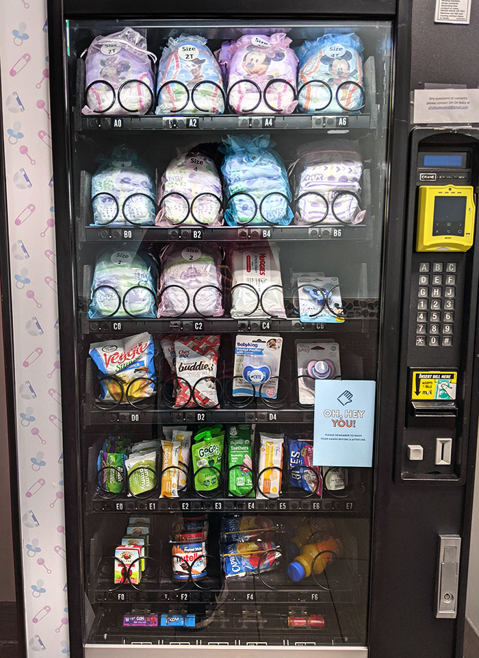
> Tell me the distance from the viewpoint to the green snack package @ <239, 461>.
approx. 1.54 meters
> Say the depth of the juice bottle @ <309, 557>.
approx. 1.57 meters
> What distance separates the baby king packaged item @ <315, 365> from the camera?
approx. 1.52 meters
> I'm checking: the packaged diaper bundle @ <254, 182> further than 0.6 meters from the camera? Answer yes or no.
yes
